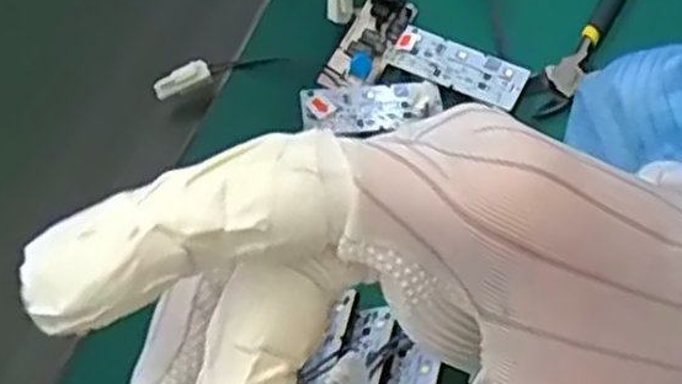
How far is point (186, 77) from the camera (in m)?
0.401
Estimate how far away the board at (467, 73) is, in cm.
40.7
